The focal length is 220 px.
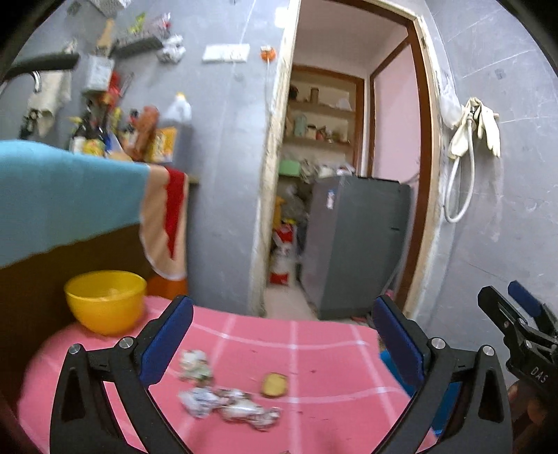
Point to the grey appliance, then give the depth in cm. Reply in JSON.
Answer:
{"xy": [352, 244], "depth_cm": 110.0}

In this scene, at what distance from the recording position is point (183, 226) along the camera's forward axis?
531mm

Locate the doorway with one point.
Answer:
[357, 171]

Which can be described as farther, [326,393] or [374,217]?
[374,217]

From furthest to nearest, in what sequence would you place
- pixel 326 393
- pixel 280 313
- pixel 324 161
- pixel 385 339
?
pixel 324 161 > pixel 280 313 > pixel 326 393 > pixel 385 339

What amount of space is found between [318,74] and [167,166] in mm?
1940

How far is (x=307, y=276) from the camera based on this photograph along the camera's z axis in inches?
56.74

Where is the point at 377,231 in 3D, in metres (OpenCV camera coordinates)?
(0.542, -0.024, 1.103)

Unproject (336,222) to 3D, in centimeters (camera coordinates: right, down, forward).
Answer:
(28.5, -6.5, 106.9)

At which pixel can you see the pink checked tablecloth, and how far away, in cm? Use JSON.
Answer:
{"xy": [314, 353], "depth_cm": 27.4}

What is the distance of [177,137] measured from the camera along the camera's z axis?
18.41 inches

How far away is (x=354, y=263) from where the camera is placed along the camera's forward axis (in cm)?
112.2

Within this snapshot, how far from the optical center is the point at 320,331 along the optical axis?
0.326 m

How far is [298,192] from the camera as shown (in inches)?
63.70

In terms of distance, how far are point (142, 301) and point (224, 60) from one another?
78.8 cm

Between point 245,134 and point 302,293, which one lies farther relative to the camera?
point 302,293

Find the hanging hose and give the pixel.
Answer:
[472, 180]

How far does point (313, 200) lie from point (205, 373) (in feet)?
4.443

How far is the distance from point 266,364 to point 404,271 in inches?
35.00

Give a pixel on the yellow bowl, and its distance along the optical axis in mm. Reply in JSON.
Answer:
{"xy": [105, 300], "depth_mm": 183}

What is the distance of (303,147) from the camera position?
6.211ft

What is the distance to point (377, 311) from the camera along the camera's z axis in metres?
0.101
